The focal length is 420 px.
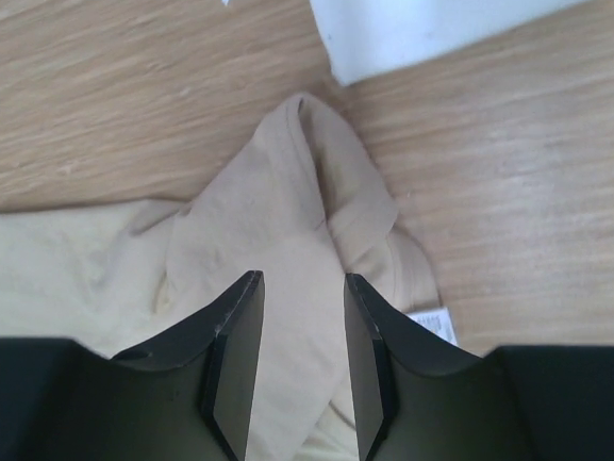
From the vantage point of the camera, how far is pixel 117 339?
0.291 m

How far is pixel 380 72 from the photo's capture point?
19.0 centimetres

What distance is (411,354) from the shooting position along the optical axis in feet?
0.249

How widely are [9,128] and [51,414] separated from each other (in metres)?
0.287

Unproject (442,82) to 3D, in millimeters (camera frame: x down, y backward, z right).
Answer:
(-68, -191, 62)

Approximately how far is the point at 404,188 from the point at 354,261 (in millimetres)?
45

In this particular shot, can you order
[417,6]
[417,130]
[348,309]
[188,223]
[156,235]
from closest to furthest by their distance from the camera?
[348,309] < [417,6] < [417,130] < [188,223] < [156,235]

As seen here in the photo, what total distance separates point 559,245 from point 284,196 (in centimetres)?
13.7

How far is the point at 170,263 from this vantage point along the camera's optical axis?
25.0 centimetres

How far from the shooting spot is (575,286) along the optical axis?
20.7cm

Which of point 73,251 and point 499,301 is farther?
point 73,251

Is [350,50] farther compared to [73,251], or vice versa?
[73,251]

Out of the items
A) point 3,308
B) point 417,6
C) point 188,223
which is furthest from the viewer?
point 3,308

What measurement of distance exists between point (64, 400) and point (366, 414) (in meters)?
0.071

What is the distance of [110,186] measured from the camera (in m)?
0.253

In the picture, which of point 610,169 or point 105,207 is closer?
point 610,169

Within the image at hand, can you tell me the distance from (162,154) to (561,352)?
0.234m

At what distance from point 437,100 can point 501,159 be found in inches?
1.62

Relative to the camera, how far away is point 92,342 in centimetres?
29.8

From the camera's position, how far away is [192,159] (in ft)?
0.768

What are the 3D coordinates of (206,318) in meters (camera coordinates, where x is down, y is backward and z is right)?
(0.021, -0.097, -0.023)

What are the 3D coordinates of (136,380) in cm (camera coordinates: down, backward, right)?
(1.7, -4.6, -1.9)

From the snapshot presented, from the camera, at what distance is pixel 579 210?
0.195 metres
